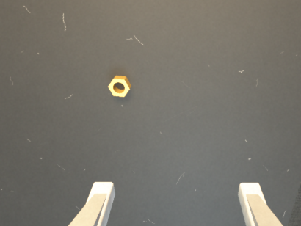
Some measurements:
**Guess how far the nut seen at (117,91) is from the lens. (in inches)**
8.7 inches.

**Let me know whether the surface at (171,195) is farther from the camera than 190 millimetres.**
Yes.

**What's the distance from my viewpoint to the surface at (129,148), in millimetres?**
257 millimetres.

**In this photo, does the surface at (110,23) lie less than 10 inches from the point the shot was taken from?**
Yes.

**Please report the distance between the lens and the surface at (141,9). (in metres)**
0.191 metres.

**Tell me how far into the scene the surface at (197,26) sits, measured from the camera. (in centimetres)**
19.2 centimetres.

